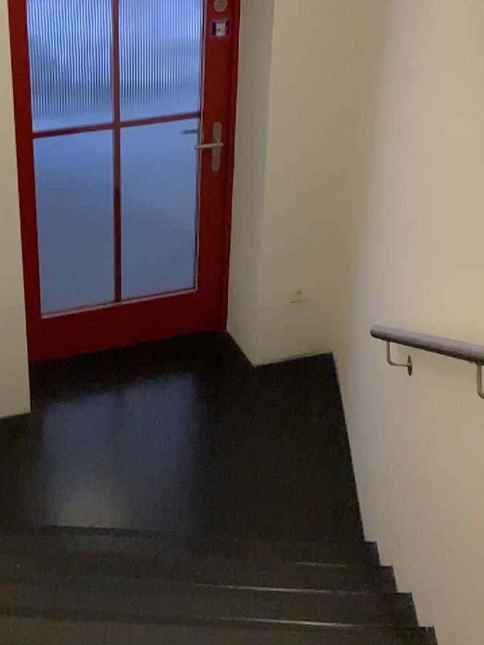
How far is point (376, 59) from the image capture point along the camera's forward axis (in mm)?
4095

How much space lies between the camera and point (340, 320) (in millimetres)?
5069

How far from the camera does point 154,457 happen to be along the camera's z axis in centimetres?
464

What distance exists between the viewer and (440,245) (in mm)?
2912

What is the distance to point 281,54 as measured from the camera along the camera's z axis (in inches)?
176

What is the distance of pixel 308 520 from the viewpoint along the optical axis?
4.14m

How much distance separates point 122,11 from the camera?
476 centimetres
